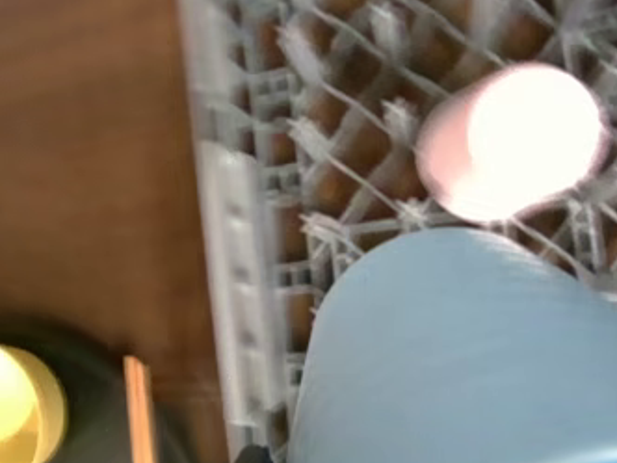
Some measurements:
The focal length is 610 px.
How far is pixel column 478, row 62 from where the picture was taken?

0.399 m.

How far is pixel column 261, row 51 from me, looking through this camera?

0.434 m.

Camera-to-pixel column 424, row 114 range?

0.402 m.

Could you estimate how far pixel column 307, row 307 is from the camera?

0.412 m.

